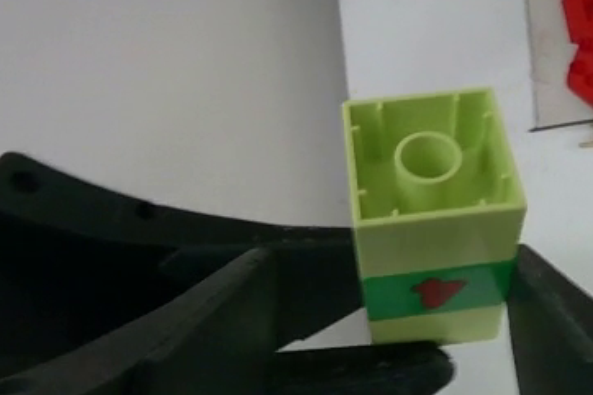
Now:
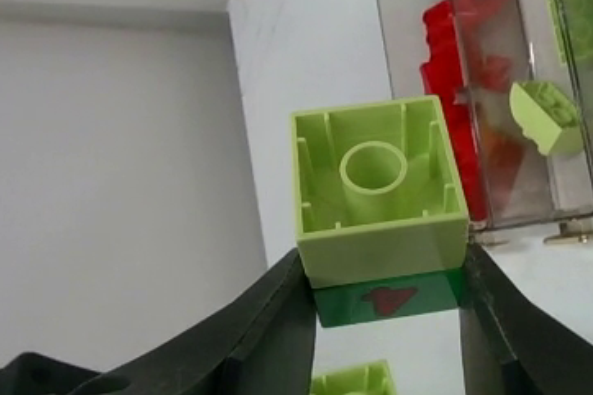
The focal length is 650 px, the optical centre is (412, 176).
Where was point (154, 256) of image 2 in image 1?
[245, 157]
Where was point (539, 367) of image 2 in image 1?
on the gripper
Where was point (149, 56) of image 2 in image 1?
out of view
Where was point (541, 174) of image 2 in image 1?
out of view
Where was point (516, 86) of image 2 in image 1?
out of view
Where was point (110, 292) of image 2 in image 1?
[202, 188]
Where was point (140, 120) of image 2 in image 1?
[236, 19]
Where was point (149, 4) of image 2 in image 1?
out of view
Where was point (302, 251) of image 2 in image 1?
on the gripper
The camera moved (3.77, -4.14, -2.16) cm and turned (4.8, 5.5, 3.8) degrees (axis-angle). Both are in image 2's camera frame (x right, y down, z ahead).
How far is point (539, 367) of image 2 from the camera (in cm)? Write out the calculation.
Match in image 1: it moves with the camera, so can't triangulate
Estimated depth ≈ 7.9 cm
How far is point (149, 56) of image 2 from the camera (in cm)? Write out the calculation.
Match in image 1: out of view, so can't triangulate
Estimated depth ≈ 85.6 cm
